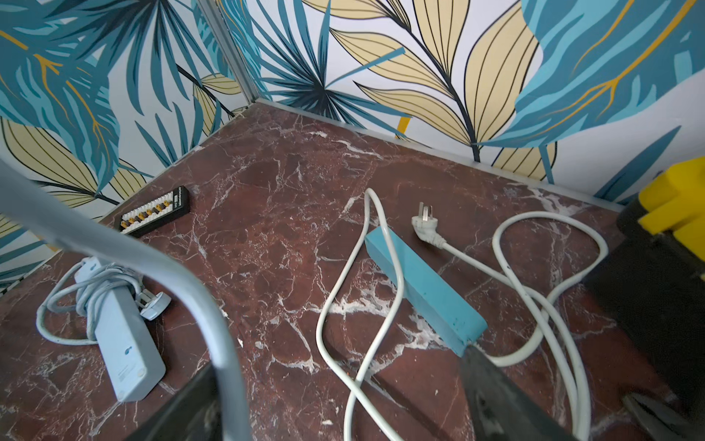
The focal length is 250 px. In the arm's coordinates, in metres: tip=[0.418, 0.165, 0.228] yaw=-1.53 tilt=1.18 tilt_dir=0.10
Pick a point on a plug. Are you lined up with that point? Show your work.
Plug: at (424, 222)
Going straight down, the gripper lands at: (377, 409)
Gap right in the picture ~ 0.080 m
Gap up in the picture ~ 0.192 m
Picture right, in the arm's axes = (cos(yaw), sin(yaw)) = (cos(-1.53), sin(-1.53)) = (0.041, -0.999)
Picture up, in the arm's axes = (-sin(yaw), cos(yaw)) = (0.999, 0.041)
Move = gap right * picture right + gap up * picture up = 0.080 * (0.041, -0.999) + 0.192 * (0.999, 0.041) = (0.195, -0.072) m
Target = tip + move = (0.418, 0.165) + (0.195, -0.072) = (0.613, 0.093) m
Distance to move = sqrt(0.195**2 + (-0.072)**2) = 0.208 m
Lined up (within 0.02 m)? 0.208 >= 0.02, so no
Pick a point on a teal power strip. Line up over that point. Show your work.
Teal power strip: at (439, 304)
Going straight down, the gripper lands at: (377, 409)
Gap right in the picture ~ 0.071 m
Gap up in the picture ~ 0.079 m
Picture right, in the arm's axes = (cos(yaw), sin(yaw)) = (cos(-1.53), sin(-1.53)) = (0.041, -0.999)
Picture up, in the arm's axes = (-sin(yaw), cos(yaw)) = (0.999, 0.041)
Move = gap right * picture right + gap up * picture up = 0.071 * (0.041, -0.999) + 0.079 * (0.999, 0.041) = (0.082, -0.068) m
Target = tip + move = (0.418, 0.165) + (0.082, -0.068) = (0.500, 0.097) m
Distance to move = sqrt(0.082**2 + (-0.068)**2) = 0.107 m
Lined up before the move (within 0.02 m)? 0.107 >= 0.02, so no
